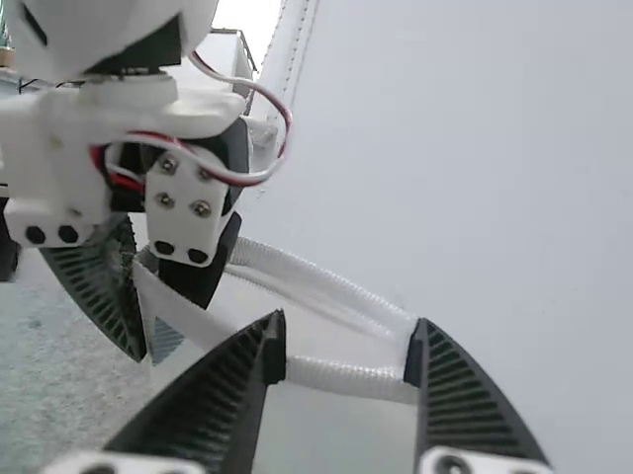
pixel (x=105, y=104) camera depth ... 12.4 centimetres
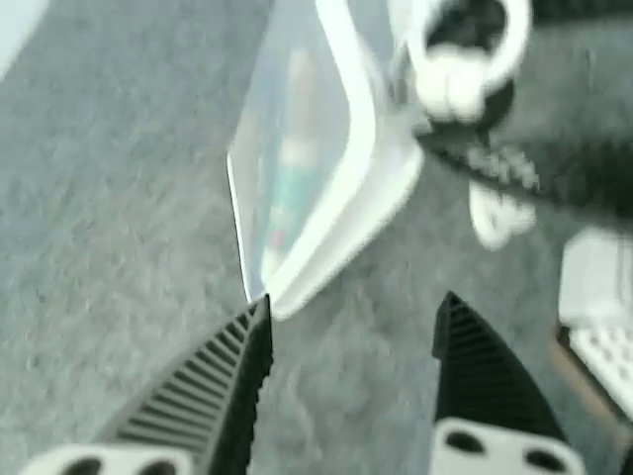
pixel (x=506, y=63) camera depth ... 9.0 centimetres
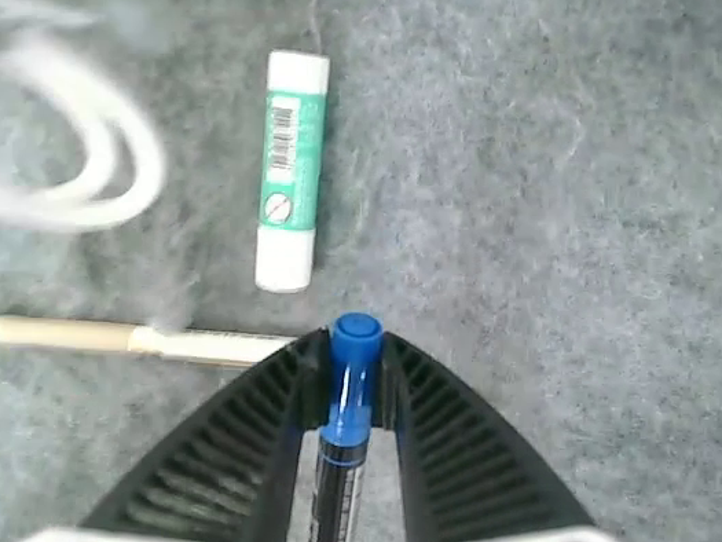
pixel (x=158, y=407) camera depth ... 26.4 centimetres
